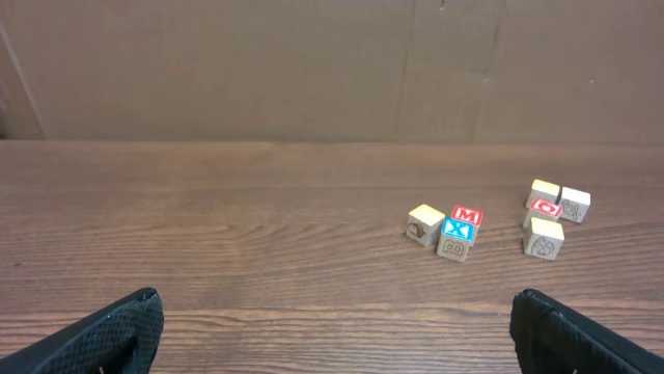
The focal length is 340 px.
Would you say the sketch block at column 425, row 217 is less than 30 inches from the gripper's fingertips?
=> yes
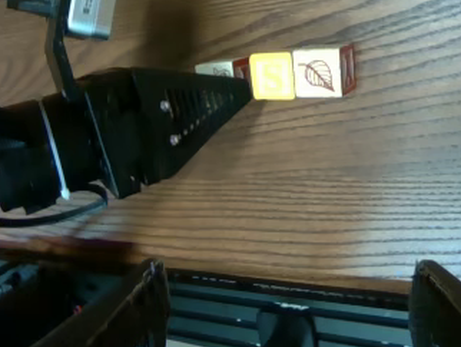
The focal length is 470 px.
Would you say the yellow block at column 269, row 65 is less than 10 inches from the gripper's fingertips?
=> yes
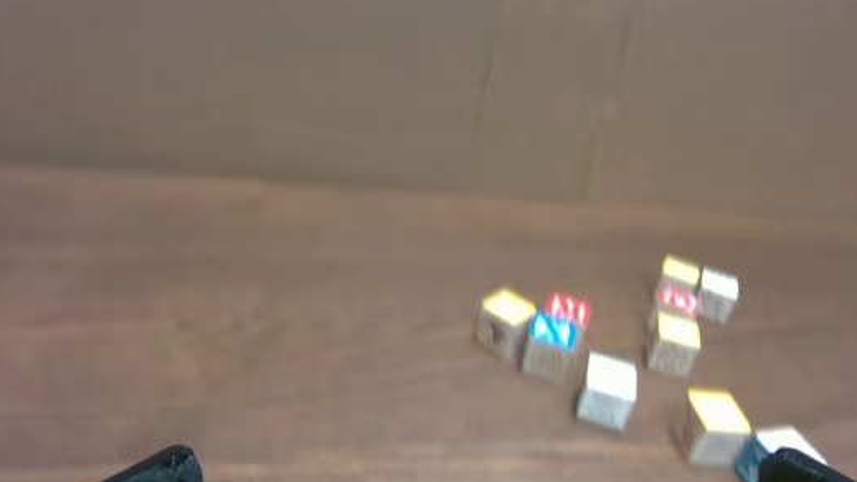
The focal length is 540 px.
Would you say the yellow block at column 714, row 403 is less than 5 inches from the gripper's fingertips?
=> no
